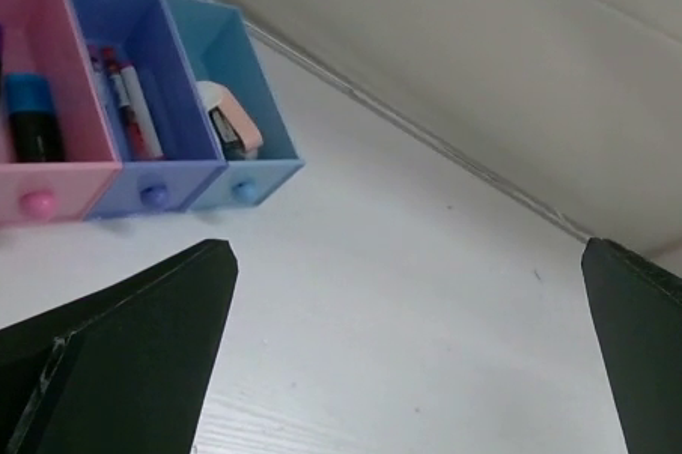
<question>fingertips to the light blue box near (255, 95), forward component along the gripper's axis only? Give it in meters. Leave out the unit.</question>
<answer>0.304</answer>
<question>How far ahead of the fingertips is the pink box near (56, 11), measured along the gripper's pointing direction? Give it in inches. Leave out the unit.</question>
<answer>10.6</answer>
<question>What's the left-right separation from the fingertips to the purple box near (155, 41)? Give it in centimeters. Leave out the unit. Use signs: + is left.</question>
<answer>+21.3</answer>
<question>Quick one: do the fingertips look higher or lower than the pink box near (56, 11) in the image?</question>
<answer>lower</answer>
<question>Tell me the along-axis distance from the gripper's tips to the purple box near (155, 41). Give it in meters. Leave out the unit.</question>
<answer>0.304</answer>
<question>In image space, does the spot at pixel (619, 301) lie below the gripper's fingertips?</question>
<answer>yes</answer>
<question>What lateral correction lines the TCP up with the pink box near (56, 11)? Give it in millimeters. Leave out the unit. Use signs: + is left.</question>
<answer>+252</answer>
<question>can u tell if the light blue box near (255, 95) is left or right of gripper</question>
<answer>left</answer>
